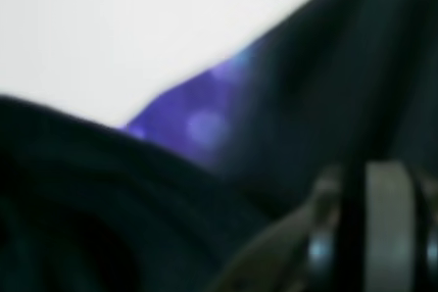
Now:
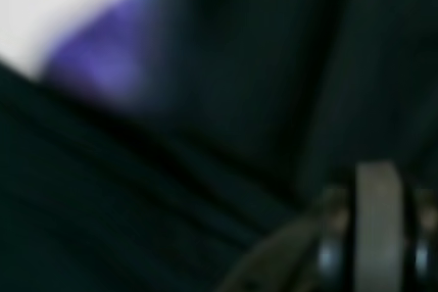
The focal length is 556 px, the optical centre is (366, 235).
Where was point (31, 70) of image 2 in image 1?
[124, 128]
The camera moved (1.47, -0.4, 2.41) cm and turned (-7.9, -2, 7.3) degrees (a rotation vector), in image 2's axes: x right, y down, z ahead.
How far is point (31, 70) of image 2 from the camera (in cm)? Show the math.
Match in image 1: (124, 128)
Lens distortion: small
Without the rotation = (124, 128) rotated by (7.9, 2, -7.3) degrees = (123, 80)
Disparity in x = 123 − 31 = 92 px
Pixels from centre = 123 − 366 = -243 px
Depth = (focal length × move right − pixels from centre × move ahead) ÷ disparity = (556 × 1.47 − (-243) × 2.41) ÷ 92 = (817.32 − (-585.63)) ÷ 92 = 1402.95 ÷ 92 = 15.2 cm
